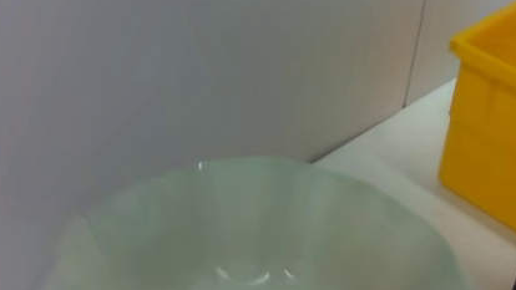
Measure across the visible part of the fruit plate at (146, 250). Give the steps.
Actual size ≈ 20.2 cm
Edge pixels: (55, 266), (456, 266)
Apparent size = 456 - 55 = 401 px
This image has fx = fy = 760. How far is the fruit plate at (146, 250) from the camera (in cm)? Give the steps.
Distance from the camera = focal length * actual size / apparent size = 760 * 20.2 / 401 = 38.3 cm
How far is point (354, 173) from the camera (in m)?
0.533
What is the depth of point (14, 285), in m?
0.390
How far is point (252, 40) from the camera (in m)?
0.433
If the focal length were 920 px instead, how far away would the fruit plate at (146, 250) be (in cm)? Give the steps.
Distance from the camera = focal length * actual size / apparent size = 920 * 20.2 / 401 = 46.3 cm
